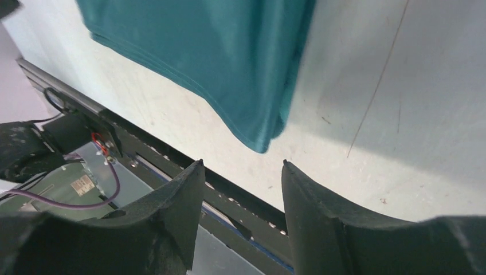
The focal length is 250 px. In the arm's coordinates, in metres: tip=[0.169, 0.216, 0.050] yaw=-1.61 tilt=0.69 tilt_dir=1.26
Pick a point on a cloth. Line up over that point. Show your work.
Cloth: pixel (222, 45)
Spot straight below the gripper: (266, 143)
Gap right in the picture ≈ -0.049 m
Gap up in the picture ≈ 0.049 m
Picture right, in the arm's axes = (cos(yaw), sin(yaw)) = (cos(-1.61), sin(-1.61)) = (-0.039, -0.999)
Picture up, in the arm's axes = (-sin(yaw), cos(yaw)) = (0.999, -0.039)
Move = gap right × picture right + gap up × picture up = -0.049 × (-0.039, -0.999) + 0.049 × (0.999, -0.039) = (0.051, 0.047) m
Goal = tip + move = (0.169, 0.216) + (0.051, 0.047) = (0.220, 0.263) m
Distance to move = √(0.051² + 0.047²) = 0.069 m
Lined up before the move (within 0.02 m)? 0.069 ≥ 0.02, so no
